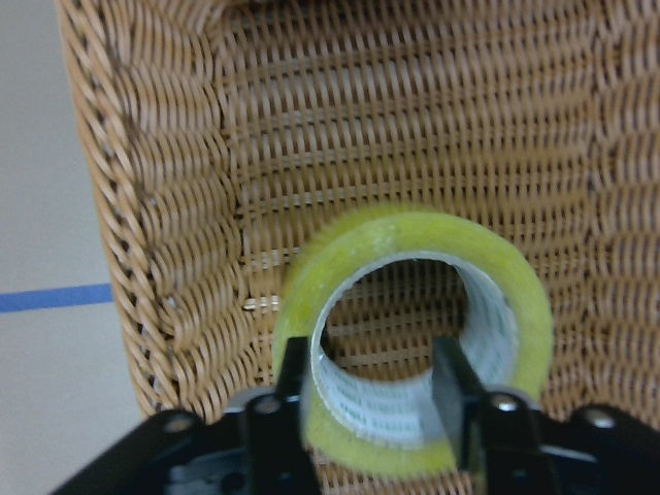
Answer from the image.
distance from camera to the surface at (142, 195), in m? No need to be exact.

Close to 0.17 meters.

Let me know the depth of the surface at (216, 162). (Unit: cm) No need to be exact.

Approximately 21 centimeters.

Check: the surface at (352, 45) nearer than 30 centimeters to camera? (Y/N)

Y

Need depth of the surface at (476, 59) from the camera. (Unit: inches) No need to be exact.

About 9 inches.

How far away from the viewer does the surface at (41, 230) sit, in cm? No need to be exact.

About 23 centimeters.

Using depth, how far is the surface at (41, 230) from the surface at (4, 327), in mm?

Somewhere around 54 millimeters.

